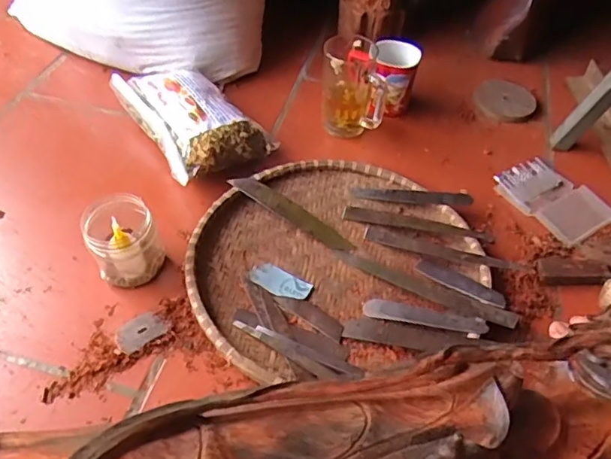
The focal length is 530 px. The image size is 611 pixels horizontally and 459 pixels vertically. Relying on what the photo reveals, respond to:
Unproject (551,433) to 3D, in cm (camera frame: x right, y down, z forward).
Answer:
(13.3, 11.1, 29.0)

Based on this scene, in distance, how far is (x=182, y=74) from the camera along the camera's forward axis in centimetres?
78.7

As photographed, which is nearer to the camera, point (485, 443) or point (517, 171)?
point (485, 443)

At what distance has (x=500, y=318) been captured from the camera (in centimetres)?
57.0

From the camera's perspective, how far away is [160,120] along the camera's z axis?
0.734 meters

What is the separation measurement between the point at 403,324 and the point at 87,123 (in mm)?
576

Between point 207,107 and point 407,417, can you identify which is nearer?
point 407,417

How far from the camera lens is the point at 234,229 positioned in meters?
0.667

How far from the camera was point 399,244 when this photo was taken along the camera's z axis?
2.149ft

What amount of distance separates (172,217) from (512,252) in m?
0.437

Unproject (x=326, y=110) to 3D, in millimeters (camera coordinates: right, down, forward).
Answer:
(31, -176, 792)

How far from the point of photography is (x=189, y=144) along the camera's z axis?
2.280ft

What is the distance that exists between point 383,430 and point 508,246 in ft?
1.553

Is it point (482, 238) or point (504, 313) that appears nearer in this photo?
point (504, 313)

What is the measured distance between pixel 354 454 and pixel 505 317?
381 mm

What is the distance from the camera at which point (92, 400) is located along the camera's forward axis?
20.68 inches

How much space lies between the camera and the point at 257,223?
67.8 centimetres

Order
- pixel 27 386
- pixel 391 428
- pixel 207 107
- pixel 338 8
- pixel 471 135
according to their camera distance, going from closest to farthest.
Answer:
pixel 391 428 → pixel 27 386 → pixel 207 107 → pixel 471 135 → pixel 338 8

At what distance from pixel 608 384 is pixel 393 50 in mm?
656

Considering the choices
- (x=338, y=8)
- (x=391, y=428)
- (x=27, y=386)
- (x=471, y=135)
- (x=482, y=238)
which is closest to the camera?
(x=391, y=428)

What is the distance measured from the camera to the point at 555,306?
2.010 ft

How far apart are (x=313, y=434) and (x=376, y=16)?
830 millimetres

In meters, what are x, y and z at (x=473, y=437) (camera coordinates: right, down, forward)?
(0.083, 0.103, 0.265)
